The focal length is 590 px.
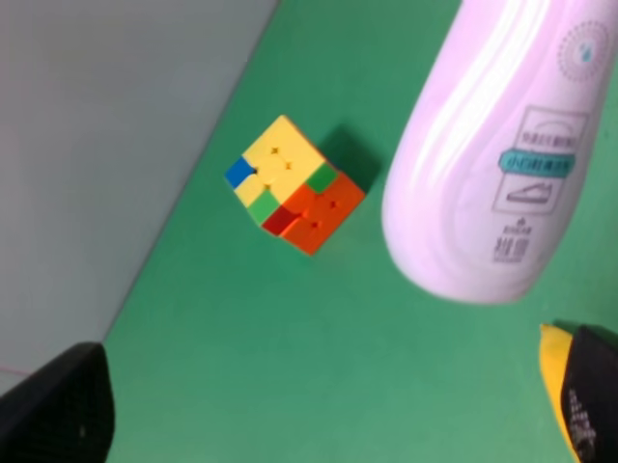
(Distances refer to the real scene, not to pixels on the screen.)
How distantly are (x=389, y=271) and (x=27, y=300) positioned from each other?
26.9 centimetres

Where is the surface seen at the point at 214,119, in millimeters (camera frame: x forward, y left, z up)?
(506, 80, 94)

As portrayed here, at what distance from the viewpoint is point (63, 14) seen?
37.8 centimetres

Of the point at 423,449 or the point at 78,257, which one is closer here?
the point at 423,449

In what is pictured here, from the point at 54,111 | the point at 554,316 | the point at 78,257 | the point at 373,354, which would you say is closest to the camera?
the point at 554,316

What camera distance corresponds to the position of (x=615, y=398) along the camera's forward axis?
8.8 cm

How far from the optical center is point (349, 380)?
13.78 inches

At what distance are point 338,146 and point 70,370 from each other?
34.7cm

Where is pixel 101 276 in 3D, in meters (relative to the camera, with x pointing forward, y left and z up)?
(0.474, 0.166, -0.038)

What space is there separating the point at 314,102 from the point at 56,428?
0.390m

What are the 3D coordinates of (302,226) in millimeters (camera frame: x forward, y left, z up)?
(372, 4, 2)

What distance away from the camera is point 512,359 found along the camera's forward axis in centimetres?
30.7

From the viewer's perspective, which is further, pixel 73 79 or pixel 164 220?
pixel 164 220

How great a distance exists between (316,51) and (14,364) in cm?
33.2

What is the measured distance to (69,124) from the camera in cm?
41.3

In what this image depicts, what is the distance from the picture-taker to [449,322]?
332 millimetres

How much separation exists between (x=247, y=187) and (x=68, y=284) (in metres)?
0.186

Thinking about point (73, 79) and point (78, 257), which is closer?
point (73, 79)

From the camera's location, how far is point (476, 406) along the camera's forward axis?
1.007ft

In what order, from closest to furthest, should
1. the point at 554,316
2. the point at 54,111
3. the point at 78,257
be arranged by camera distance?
the point at 554,316
the point at 54,111
the point at 78,257

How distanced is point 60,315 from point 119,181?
0.371 ft

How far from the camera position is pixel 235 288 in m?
0.426

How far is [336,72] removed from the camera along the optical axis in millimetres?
452
